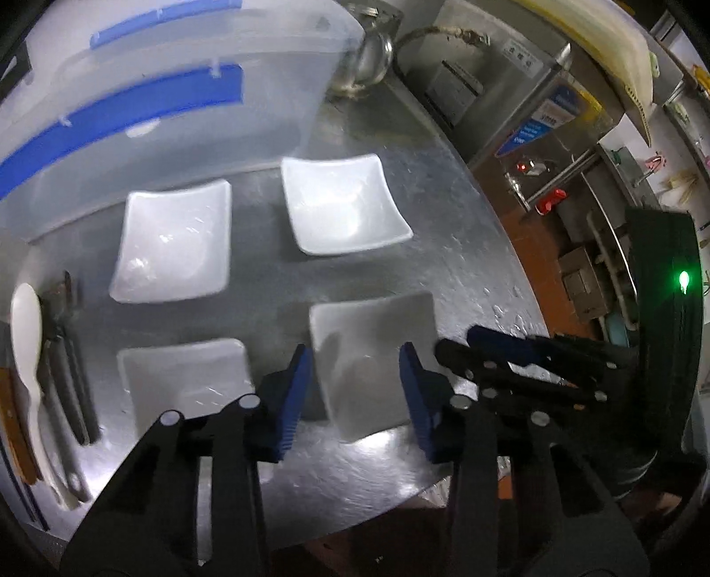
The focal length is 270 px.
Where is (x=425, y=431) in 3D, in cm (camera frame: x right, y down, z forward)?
(2.1, 4.5, 7.3)

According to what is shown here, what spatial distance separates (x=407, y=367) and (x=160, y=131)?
0.216 m

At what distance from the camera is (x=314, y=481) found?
0.150 metres

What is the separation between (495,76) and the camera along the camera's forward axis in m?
0.245

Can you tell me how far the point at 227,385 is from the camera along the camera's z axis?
13.7 cm

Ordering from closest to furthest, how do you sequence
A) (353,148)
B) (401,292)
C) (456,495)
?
(456,495) → (401,292) → (353,148)

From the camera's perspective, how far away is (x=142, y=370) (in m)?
0.119

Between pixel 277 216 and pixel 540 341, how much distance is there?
0.216 meters

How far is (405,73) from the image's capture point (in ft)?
1.276

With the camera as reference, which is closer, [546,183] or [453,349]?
[453,349]

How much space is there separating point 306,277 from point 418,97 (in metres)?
0.407

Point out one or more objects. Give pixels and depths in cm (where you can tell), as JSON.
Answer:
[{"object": "white spoon", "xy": [28, 346]}, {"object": "steel table", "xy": [381, 462], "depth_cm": 16.6}]

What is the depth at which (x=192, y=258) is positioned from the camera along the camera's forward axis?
0.569ft

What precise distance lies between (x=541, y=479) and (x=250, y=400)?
0.090 metres

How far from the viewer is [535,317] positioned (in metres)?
0.252

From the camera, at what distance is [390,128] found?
0.973ft

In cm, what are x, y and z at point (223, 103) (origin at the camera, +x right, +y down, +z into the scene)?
(-8.5, -11.7, 13.1)

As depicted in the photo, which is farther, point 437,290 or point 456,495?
point 437,290
